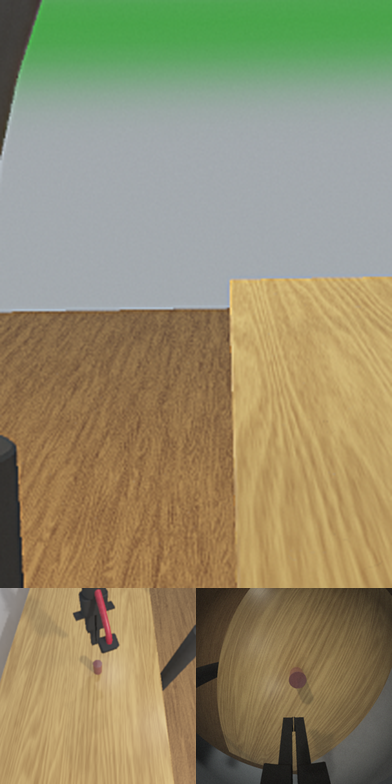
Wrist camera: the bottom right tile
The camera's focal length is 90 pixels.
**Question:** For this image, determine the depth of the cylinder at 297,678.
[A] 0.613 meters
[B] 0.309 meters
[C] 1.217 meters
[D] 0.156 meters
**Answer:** [D] 0.156 meters

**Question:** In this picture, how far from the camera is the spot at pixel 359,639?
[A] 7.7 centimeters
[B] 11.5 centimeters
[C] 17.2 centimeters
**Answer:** [C] 17.2 centimeters

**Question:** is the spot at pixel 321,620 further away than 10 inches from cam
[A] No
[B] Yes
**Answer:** [A] No

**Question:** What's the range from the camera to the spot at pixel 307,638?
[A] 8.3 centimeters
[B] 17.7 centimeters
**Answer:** [B] 17.7 centimeters

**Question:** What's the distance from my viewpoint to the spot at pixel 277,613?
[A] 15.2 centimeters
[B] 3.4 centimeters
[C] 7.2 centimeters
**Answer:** [A] 15.2 centimeters

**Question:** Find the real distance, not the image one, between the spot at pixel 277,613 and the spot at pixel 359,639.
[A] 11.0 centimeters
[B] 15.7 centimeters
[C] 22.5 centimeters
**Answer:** [C] 22.5 centimeters

